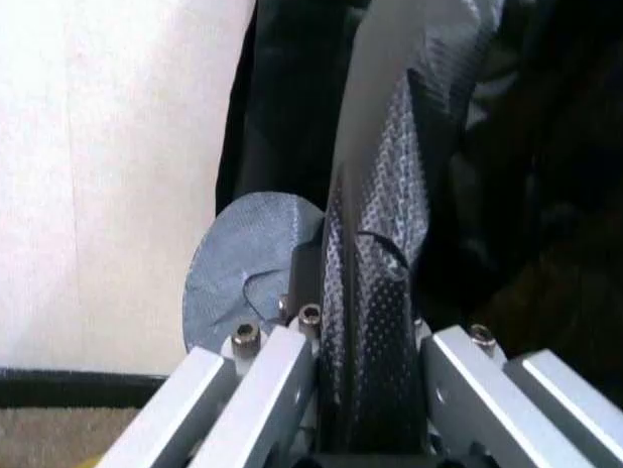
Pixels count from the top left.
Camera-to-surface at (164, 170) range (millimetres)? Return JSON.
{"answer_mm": 317}
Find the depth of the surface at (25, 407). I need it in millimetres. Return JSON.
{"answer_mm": 433}
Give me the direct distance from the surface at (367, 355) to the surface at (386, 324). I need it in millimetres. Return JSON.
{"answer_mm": 7}
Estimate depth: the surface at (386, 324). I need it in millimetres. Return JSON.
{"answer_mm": 78}
